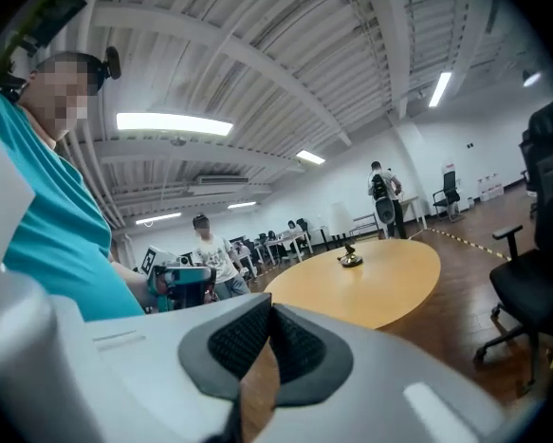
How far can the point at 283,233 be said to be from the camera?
161.36 inches

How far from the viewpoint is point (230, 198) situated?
13.937ft

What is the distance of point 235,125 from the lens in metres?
1.99

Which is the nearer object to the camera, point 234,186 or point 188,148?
point 188,148

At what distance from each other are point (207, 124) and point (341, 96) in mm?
2289

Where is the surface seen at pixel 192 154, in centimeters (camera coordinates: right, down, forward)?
(-125.0, -101.0, 183.2)

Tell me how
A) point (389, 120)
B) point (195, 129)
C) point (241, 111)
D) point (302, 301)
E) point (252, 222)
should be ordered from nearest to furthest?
point (302, 301) < point (195, 129) < point (241, 111) < point (389, 120) < point (252, 222)

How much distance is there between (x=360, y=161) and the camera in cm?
318.7

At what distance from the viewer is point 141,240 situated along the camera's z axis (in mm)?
3028

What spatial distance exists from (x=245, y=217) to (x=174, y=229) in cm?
246.7

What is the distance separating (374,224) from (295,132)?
107.36 inches

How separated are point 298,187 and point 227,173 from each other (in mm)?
2152

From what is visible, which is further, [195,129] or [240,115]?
[240,115]

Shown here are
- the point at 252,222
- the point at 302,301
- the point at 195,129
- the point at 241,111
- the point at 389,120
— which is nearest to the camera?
the point at 302,301

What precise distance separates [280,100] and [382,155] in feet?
8.96

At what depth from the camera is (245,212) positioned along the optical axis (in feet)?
16.06

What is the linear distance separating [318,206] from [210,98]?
3547 mm

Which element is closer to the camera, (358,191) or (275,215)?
(358,191)

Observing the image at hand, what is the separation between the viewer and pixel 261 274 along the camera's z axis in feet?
10.98

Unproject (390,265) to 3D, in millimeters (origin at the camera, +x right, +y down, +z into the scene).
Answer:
(446, 169, 466)

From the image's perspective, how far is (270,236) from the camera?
14.256ft

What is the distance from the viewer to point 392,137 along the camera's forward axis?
2610 millimetres

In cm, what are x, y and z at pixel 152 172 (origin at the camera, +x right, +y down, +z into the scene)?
(-229.3, -92.5, 206.9)
